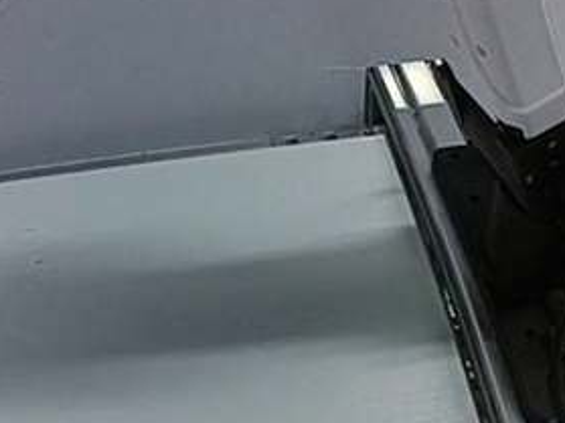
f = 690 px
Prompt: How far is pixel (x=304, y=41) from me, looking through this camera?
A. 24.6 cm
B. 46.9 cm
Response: B

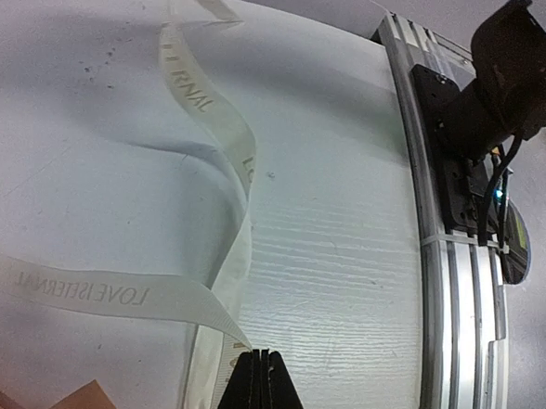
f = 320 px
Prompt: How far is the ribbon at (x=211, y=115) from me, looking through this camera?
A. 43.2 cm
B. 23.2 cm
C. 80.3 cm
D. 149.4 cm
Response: B

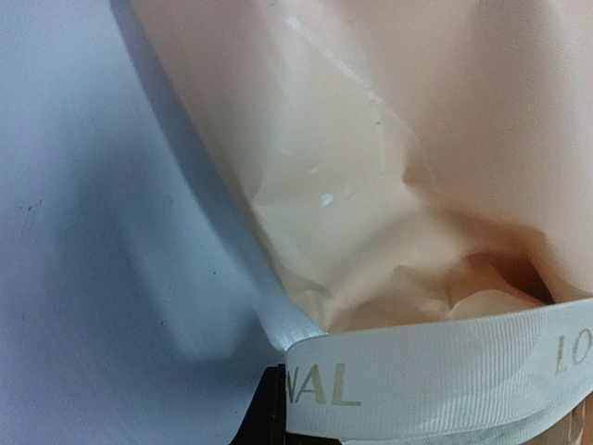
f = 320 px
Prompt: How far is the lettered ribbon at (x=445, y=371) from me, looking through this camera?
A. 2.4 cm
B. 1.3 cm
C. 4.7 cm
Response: C

